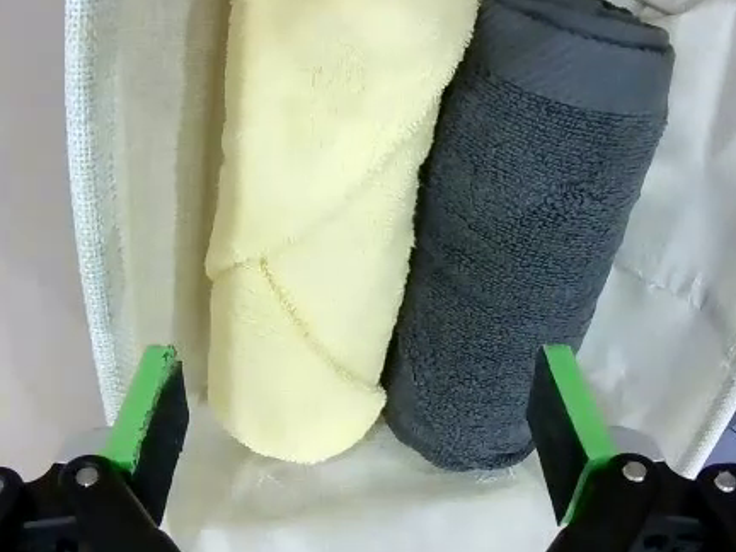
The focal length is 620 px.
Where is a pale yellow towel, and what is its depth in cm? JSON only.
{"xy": [333, 135], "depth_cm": 18.5}
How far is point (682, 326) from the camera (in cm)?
23.5
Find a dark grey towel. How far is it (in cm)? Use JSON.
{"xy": [535, 237], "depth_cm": 20.2}
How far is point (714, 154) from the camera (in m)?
0.22
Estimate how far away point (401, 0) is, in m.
0.17
